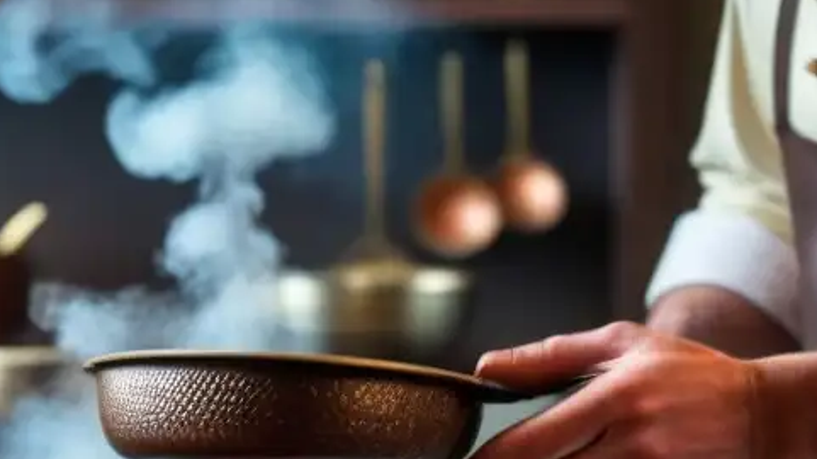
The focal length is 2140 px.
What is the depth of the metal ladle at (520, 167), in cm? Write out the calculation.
Edge pixels: (506, 43), (554, 228)
Actual span ≈ 30.6 cm
Apparent span = √((554 − 506)² + (228 − 43)²) = 191 px
Distance = focal length × actual span / apparent span = 2140 × 30.6 / 191 = 342.8 cm
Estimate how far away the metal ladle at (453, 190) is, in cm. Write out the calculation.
Edge pixels: (441, 56), (492, 245)
Actual span ≈ 31.4 cm
Apparent span = √((492 − 441)² + (245 − 56)²) = 196 px
Distance = focal length × actual span / apparent span = 2140 × 31.4 / 196 = 342.8 cm
